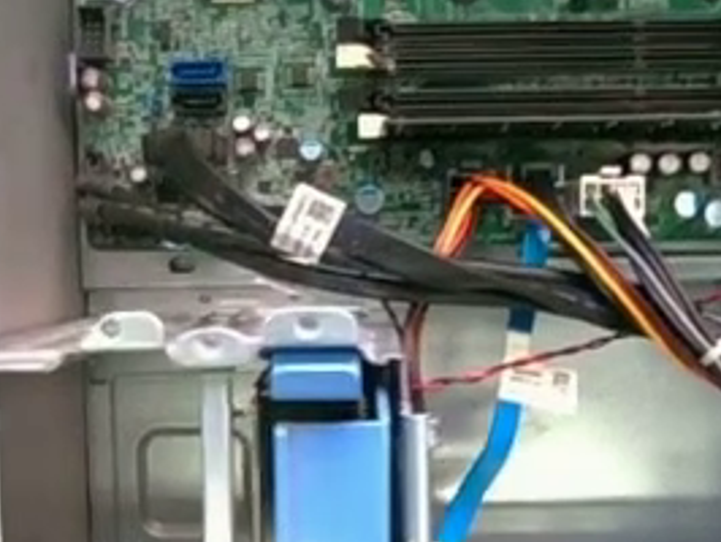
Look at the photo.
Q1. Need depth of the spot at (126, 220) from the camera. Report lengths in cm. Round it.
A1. 29

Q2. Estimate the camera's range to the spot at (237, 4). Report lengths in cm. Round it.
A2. 33

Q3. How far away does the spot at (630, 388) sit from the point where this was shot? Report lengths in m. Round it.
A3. 0.36

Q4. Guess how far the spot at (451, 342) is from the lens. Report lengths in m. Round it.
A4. 0.30

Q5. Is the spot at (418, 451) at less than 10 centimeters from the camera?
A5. No

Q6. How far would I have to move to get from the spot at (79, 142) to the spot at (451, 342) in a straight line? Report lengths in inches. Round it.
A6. 5

